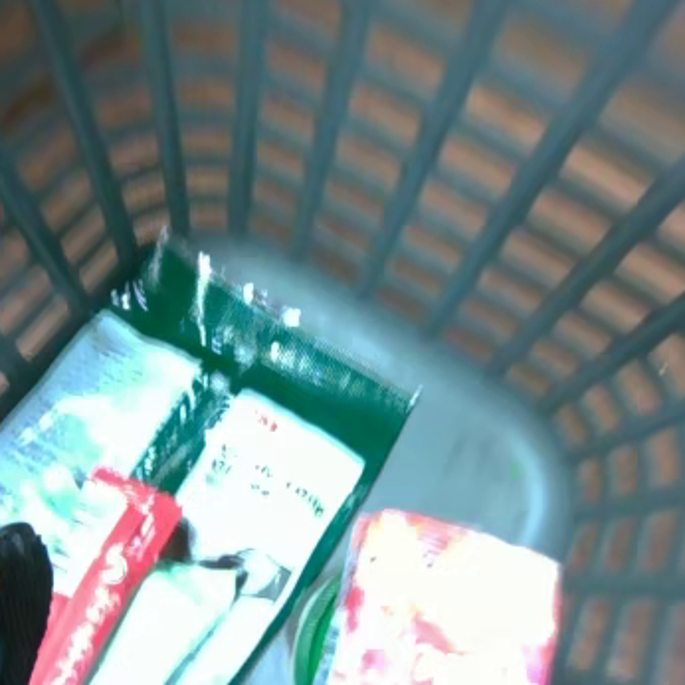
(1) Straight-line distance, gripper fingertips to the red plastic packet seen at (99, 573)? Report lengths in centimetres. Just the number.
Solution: 14.8
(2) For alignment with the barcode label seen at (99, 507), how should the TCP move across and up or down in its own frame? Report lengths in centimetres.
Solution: 9.4 left and 7.4 down
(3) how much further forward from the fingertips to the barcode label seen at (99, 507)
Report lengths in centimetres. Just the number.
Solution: 9.4
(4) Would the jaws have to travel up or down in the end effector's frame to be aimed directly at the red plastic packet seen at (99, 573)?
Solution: down
